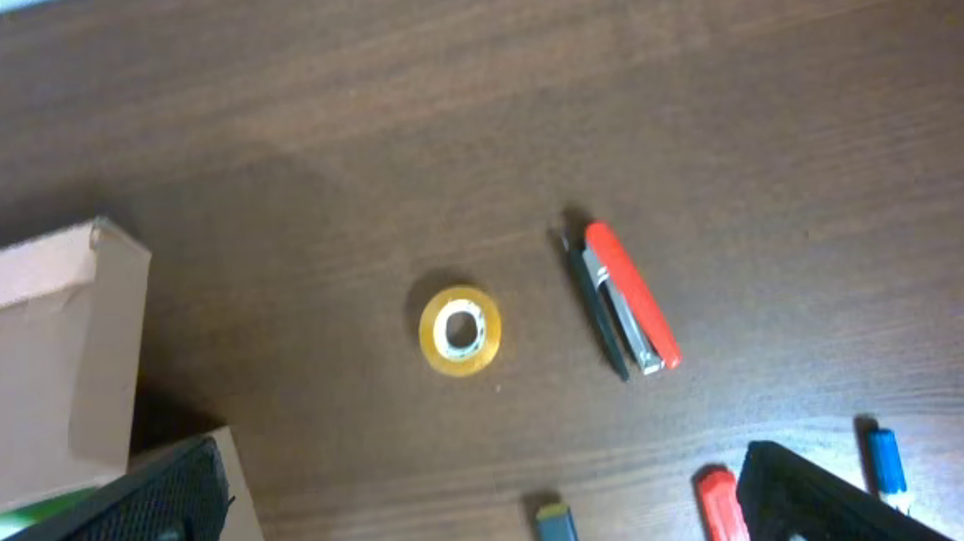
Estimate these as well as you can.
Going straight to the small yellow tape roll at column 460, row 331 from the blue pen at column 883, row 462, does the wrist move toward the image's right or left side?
left
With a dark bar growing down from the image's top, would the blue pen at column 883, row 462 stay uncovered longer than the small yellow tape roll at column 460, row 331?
yes
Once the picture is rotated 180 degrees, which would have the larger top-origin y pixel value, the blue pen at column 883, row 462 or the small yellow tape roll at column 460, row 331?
the small yellow tape roll
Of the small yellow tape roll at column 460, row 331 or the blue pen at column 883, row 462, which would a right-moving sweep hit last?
the blue pen
